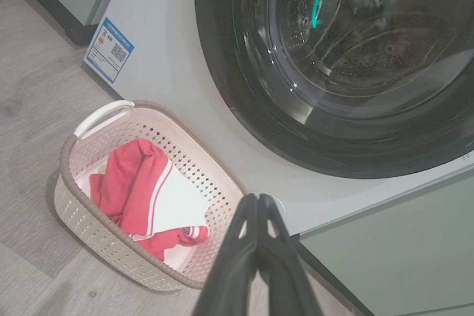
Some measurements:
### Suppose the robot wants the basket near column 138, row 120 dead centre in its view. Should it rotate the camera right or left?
left

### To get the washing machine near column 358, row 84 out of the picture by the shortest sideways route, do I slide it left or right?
right

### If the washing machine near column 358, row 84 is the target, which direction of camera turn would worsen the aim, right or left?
left

